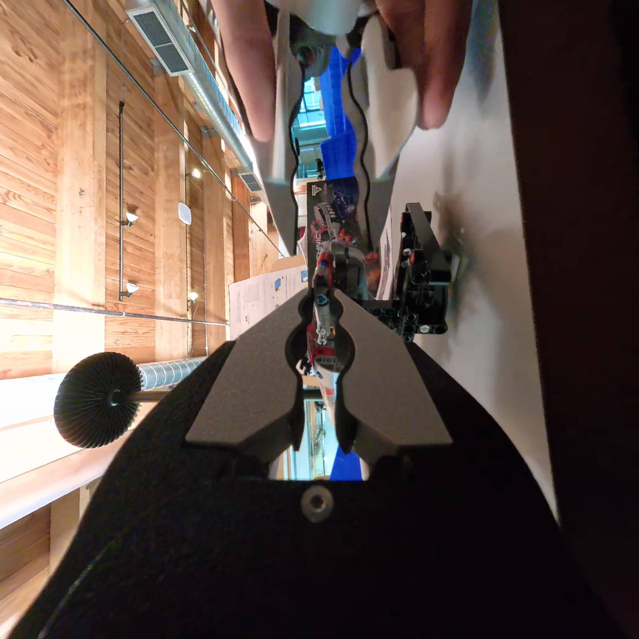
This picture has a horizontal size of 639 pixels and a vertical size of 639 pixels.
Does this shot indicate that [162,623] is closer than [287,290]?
Yes

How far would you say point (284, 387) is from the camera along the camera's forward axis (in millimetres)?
79

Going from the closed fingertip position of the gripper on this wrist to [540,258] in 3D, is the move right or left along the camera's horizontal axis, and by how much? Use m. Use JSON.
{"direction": "right", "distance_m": 0.065}

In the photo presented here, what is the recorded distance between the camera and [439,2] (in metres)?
0.104

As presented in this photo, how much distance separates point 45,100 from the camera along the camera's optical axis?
2420 millimetres

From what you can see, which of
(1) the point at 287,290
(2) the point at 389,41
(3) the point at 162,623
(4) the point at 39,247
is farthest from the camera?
(4) the point at 39,247

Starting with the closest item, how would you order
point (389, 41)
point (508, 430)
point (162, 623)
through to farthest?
point (162, 623) < point (508, 430) < point (389, 41)

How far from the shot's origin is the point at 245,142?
4.981 metres

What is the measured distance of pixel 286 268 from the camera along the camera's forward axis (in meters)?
0.731

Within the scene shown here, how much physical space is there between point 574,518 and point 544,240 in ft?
0.253

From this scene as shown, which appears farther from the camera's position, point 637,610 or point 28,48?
point 28,48

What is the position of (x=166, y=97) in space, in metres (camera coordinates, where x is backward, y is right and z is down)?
(-3.804, -2.175, -3.148)

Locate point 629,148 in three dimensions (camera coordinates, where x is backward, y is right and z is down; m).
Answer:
(-0.069, 0.079, -0.044)

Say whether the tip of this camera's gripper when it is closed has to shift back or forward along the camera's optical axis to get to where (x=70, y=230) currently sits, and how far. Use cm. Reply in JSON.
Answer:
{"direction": "forward", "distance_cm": 227.8}

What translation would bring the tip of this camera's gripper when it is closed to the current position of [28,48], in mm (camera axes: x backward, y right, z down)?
(-2155, -2508, -2319)

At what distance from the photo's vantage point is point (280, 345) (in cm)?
9.5

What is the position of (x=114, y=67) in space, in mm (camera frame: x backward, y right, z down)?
(-3167, -2416, -2974)

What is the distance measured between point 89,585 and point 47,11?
4513 mm

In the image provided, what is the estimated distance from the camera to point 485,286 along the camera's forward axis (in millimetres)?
108

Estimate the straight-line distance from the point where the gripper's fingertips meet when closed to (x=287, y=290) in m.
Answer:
0.584

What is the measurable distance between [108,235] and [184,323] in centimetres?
132.0

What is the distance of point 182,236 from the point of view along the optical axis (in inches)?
146.12

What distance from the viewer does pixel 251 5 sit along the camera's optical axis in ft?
0.342

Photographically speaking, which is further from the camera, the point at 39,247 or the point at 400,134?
the point at 39,247

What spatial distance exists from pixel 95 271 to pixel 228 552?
3139 mm

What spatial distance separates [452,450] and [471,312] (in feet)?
0.255

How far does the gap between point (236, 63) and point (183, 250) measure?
4134mm
